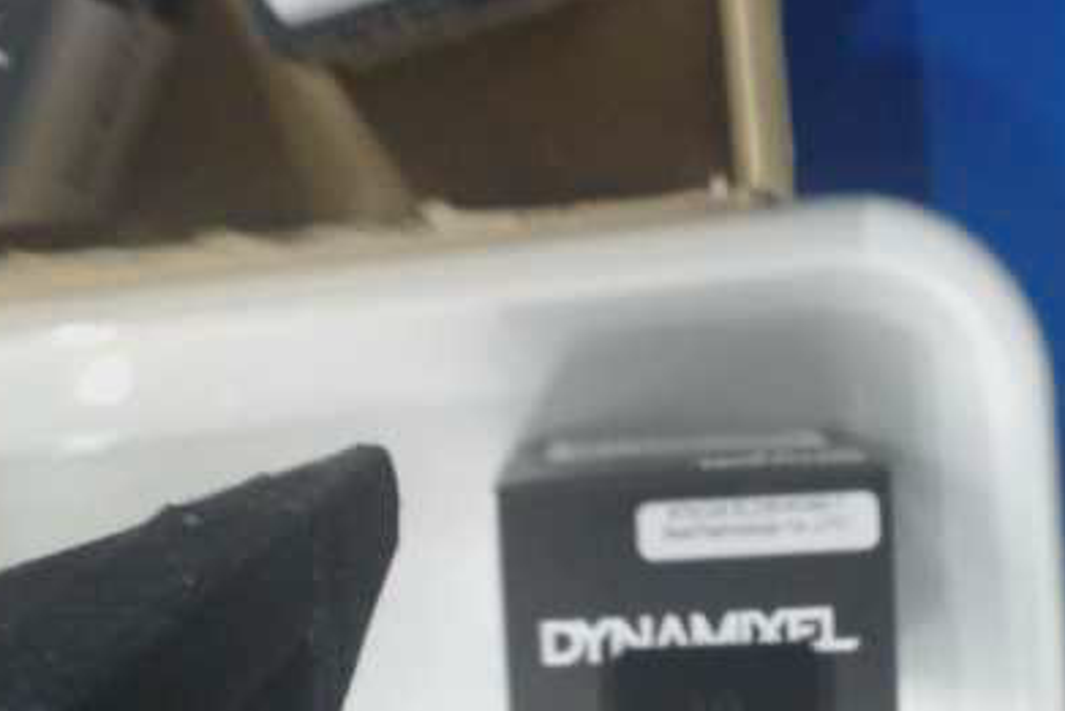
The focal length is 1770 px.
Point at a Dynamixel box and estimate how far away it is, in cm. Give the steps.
Pixel: (695, 584)
Edges: (508, 624), (891, 602)
Size in the image = √((891 - 508)² + (624 - 602)²) = 384 px
True size ≈ 5.6 cm
Depth = focal length × true size / size in the image = 1770 × 5.6 / 384 = 25.8 cm
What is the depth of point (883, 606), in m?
0.257
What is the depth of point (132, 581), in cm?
10.9
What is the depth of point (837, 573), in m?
0.256
